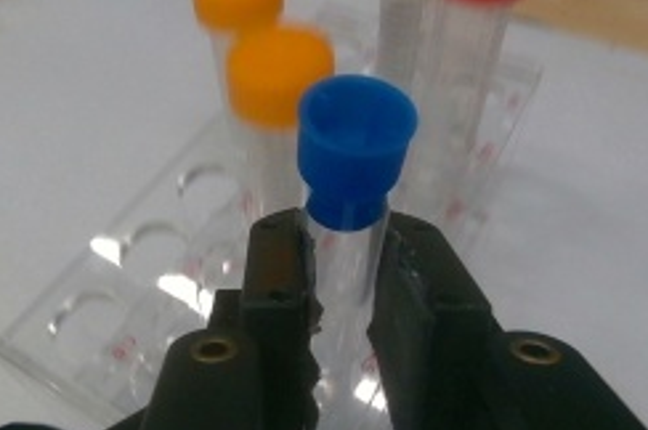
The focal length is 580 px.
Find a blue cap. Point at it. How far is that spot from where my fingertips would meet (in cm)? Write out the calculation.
Where the fingertips would meet: pixel (328, 264), depth ≈ 11.2 cm
Blue cap: pixel (357, 110), depth ≈ 6.5 cm
Ahead = object depth − fingertip depth = 6.5 − 11.2 = -4.7 cm
Right of the fingertips ≈ 0.0 cm
Down from the fingertips ≈ -2.0 cm
Distance = √(ahead² + right² + down²) = √((-4.7)² + 0.0² + (-2.0)²) = 5.1 cm
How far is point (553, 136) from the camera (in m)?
0.261
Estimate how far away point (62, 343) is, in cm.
13.1
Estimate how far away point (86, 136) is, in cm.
27.6
